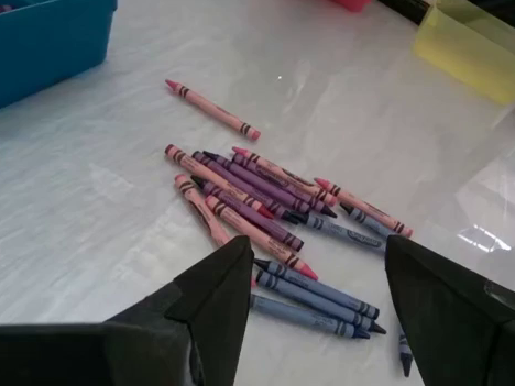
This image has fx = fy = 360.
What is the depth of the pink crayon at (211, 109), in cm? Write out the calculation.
Real size ≈ 9.0 cm
Opposite edges: (166, 82), (258, 137)
Size in pixels = √((258 − 166)² + (137 − 82)²) = 107 px
Depth = focal length × real size ÷ size in pixels = 360 × 9.0 ÷ 107 = 30.3 cm
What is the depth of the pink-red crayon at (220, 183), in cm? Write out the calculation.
Real size ≈ 9.0 cm
Opposite edges: (166, 148), (272, 218)
Size in pixels = √((272 − 166)² + (218 − 148)²) = 127 px
Depth = focal length × real size ÷ size in pixels = 360 × 9.0 ÷ 127 = 25.5 cm
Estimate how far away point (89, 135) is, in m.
0.244
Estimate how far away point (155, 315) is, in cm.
6.2
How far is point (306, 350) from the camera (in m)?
0.208
